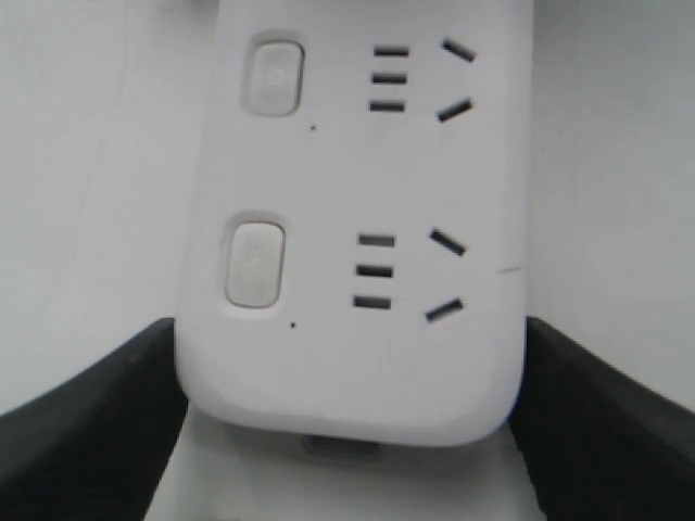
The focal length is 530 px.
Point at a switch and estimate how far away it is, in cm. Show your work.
Position in the image: (256, 241)
Edge pixels: (251, 306), (259, 223)
Size in the image = √((259 - 251)² + (306 - 223)²) = 83 px
True size ≈ 1.7 cm
Depth = focal length · true size / size in the image = 530 · 1.7 / 83 = 10.9 cm
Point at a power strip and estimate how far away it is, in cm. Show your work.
Position in the image: (351, 308)
Edge pixels: (193, 215), (525, 224)
Size in the image = √((525 - 193)² + (224 - 215)²) = 332 px
True size ≈ 6.9 cm
Depth = focal length · true size / size in the image = 530 · 6.9 / 332 = 11.0 cm
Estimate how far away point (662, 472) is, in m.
0.070
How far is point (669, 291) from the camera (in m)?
0.129
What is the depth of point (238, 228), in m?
0.111
